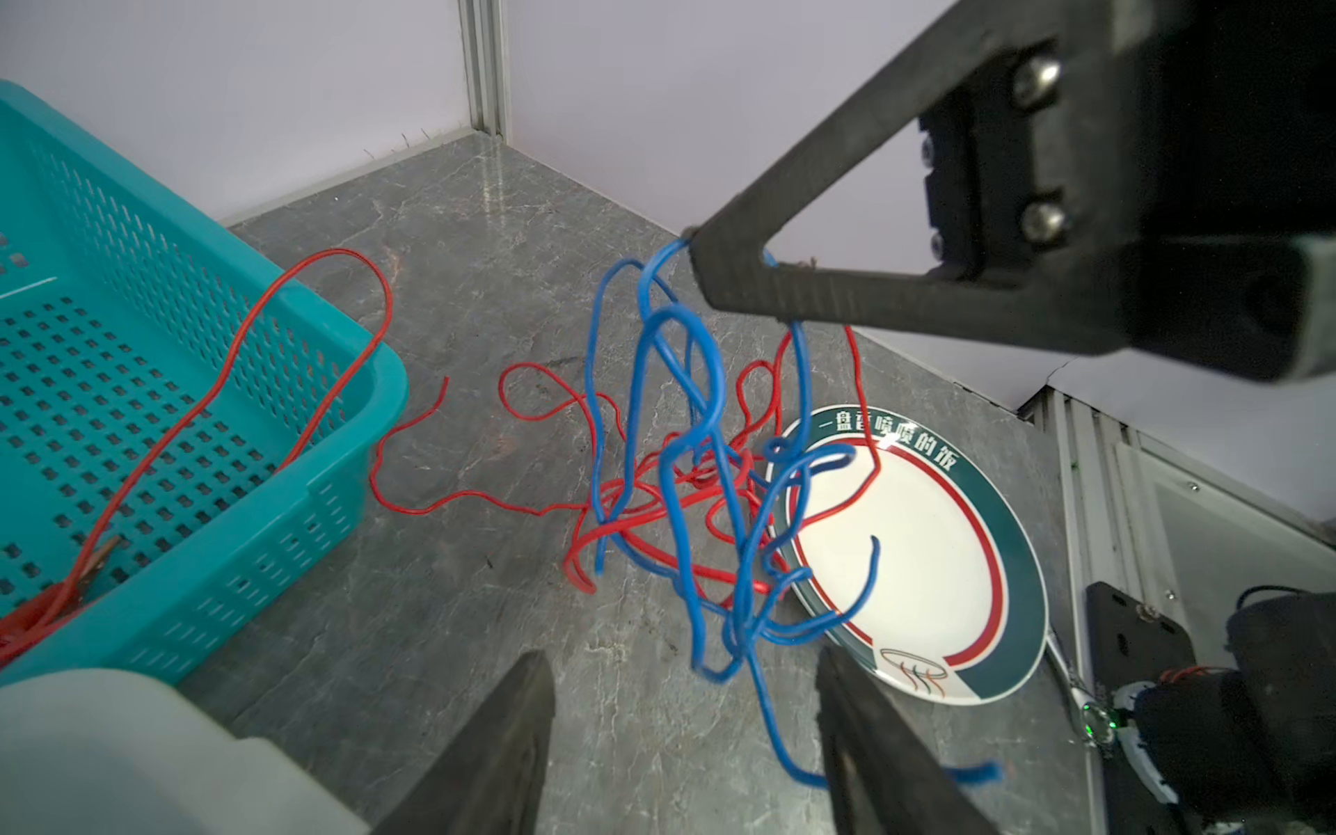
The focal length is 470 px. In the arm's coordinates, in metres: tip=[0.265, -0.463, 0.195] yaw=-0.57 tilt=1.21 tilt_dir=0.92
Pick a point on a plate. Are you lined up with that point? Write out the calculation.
Plate: pixel (934, 551)
Going straight down, the gripper lands at: (602, 788)
Gap right in the picture ≈ 0.223 m
Gap up in the picture ≈ 0.128 m
Picture right, in the arm's axes = (cos(yaw), sin(yaw)) = (cos(-0.57), sin(-0.57)) = (0.842, -0.540)
Picture up, in the arm's axes = (-sin(yaw), cos(yaw)) = (0.540, 0.842)
Move = gap right · picture right + gap up · picture up = 0.223 · (0.842, -0.540) + 0.128 · (0.540, 0.842) = (0.257, -0.013) m
Target = tip + move = (0.265, -0.463) + (0.257, -0.013) = (0.522, -0.476) m
Length of the move = √(0.257² + (-0.013)²) = 0.257 m
Lined up (within 0.02 m)? 0.257 ≥ 0.02, so no
